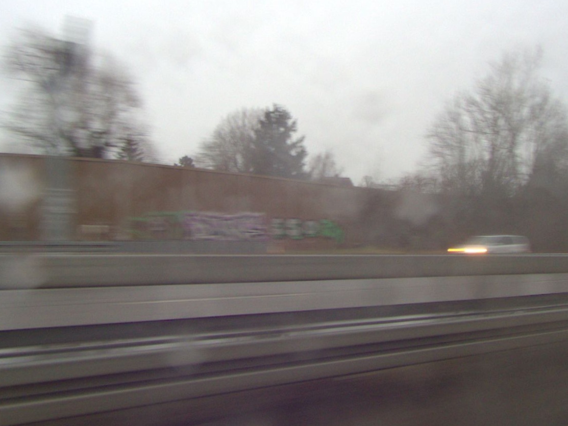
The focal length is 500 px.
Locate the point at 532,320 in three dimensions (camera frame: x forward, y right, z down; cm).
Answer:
(487, 236, 99)

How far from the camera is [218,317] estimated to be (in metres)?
3.83

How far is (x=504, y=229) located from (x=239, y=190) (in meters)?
21.2

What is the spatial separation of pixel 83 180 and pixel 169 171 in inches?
192

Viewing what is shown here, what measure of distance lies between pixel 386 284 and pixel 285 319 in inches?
34.5

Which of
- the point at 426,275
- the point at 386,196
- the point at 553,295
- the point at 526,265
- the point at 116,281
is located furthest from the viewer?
the point at 386,196

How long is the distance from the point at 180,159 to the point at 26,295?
31201mm

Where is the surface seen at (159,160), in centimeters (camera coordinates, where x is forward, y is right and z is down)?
(2900, -728, -288)

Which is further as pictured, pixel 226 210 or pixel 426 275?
pixel 226 210

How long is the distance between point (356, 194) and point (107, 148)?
1884 cm

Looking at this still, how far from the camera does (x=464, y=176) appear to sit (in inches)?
1566

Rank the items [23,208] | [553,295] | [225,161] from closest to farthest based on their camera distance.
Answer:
1. [553,295]
2. [23,208]
3. [225,161]

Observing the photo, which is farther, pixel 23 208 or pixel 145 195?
pixel 145 195

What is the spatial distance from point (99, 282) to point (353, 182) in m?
36.8

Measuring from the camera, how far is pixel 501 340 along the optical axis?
453cm

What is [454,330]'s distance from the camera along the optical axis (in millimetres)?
4262

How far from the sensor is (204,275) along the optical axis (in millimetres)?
3234

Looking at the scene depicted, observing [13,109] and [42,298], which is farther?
[13,109]

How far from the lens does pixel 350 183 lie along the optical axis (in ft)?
128

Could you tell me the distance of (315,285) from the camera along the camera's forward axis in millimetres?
3636

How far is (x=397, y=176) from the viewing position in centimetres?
3949

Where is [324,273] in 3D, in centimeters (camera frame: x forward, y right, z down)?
(370, 29, 43)

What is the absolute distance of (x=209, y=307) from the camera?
3565mm
